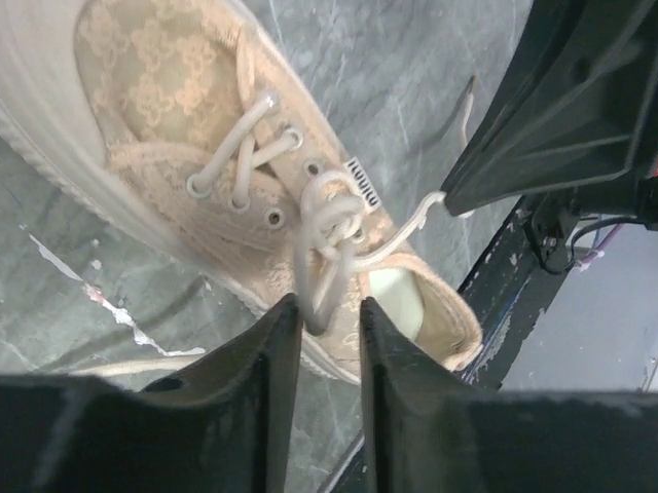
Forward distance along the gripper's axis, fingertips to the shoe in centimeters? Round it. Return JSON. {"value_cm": 4}
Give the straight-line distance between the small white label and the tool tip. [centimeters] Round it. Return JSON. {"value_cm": 7}
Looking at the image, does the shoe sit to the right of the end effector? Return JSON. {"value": false}
